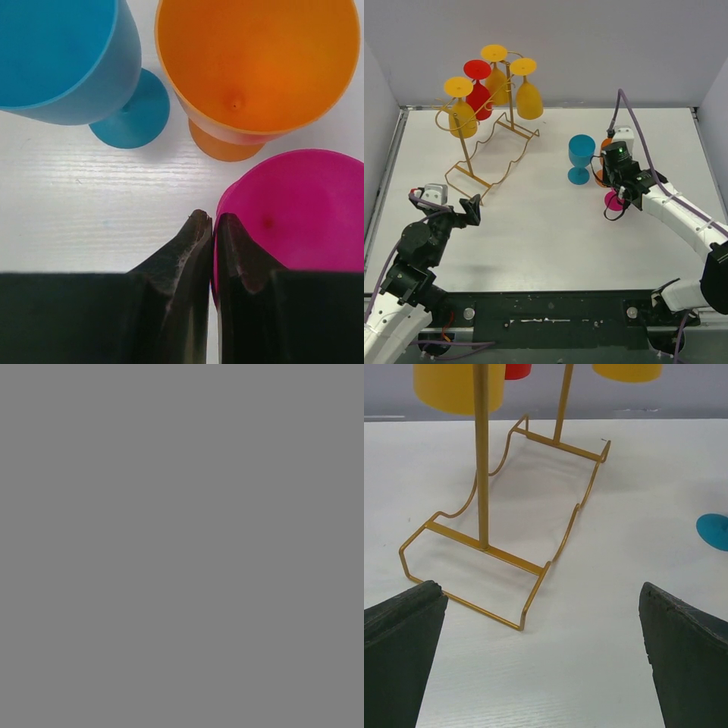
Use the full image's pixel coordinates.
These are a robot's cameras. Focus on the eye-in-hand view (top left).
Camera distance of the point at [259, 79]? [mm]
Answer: Looks like 209 mm.
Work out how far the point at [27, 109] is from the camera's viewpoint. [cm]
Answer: 13.5 cm, roughly.
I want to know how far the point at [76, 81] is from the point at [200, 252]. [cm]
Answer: My estimate is 17.3 cm.
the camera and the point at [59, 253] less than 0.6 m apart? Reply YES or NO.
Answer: YES
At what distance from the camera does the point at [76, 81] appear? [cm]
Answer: 22.6 cm, roughly.
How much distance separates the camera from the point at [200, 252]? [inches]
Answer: It's about 3.8 in away.
